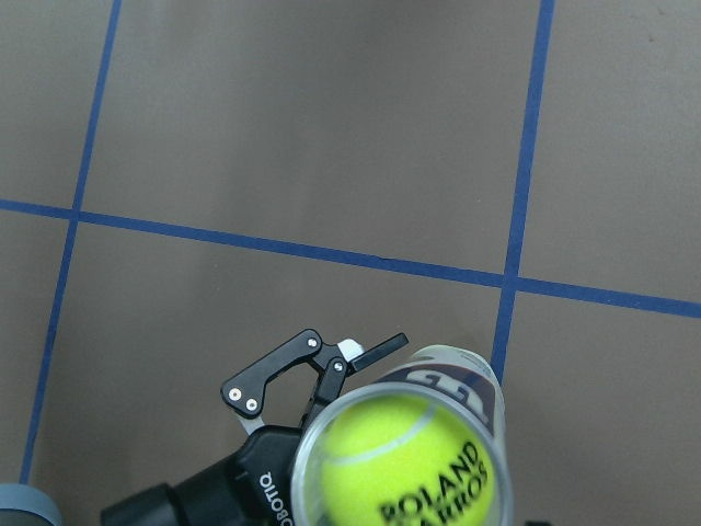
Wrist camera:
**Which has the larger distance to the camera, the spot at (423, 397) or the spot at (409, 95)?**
the spot at (409, 95)

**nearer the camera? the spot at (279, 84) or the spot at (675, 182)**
the spot at (675, 182)

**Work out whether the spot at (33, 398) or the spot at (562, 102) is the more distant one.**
the spot at (33, 398)

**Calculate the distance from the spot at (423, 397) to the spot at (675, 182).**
around 272 millimetres

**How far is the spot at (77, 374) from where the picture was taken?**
around 467 millimetres

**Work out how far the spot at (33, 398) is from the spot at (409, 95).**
around 442 millimetres

